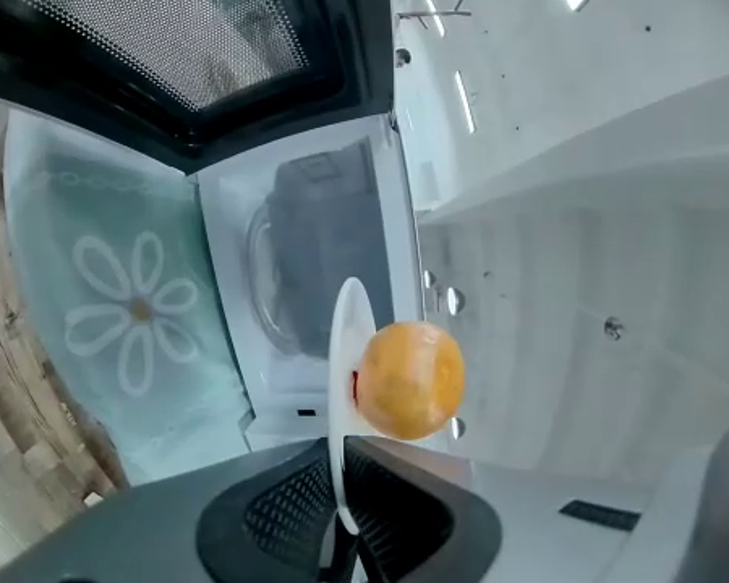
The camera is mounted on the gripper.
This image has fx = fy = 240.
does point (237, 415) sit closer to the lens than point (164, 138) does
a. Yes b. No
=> b.
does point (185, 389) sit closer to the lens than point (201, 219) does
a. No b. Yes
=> b.
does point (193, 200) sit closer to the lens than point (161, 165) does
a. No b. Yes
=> a.
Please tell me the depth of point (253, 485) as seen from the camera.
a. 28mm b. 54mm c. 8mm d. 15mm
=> b.
